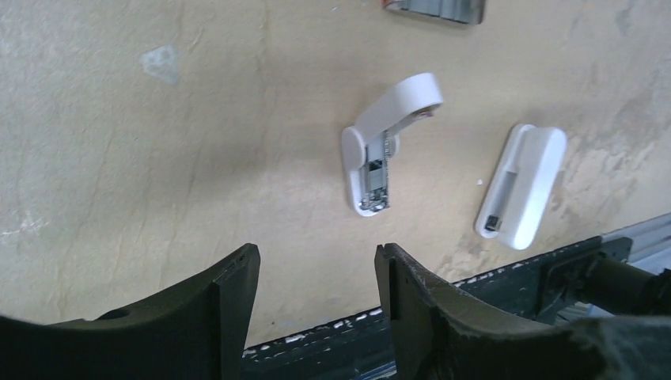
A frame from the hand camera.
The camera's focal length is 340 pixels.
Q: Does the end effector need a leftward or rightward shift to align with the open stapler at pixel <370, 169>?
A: right
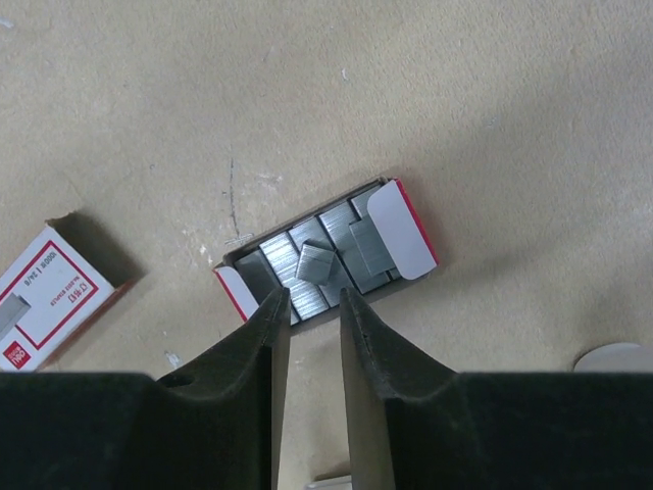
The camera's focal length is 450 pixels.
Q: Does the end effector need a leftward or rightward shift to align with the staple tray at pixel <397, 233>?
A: right
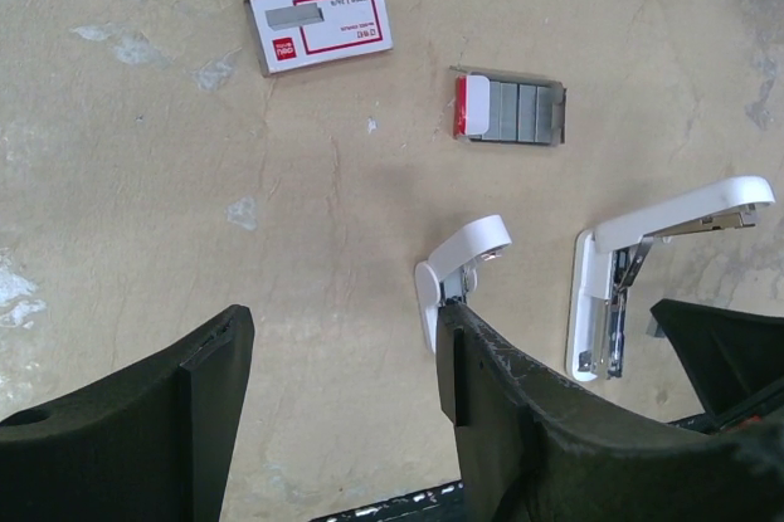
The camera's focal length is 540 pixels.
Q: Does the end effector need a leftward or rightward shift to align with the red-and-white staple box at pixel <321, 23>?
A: left
